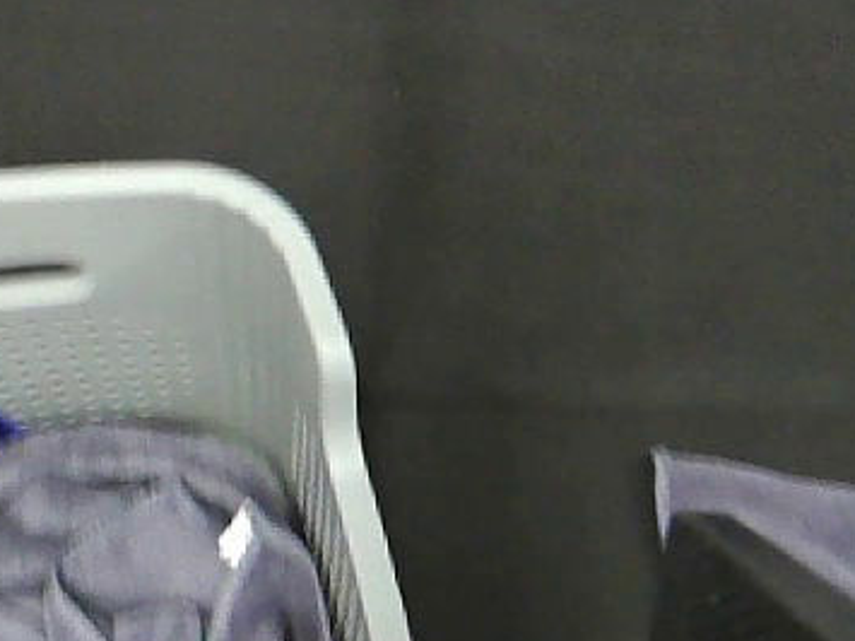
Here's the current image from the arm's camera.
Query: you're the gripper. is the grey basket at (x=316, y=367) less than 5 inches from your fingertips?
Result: Nope
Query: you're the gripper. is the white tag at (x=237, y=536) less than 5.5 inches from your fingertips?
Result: Nope
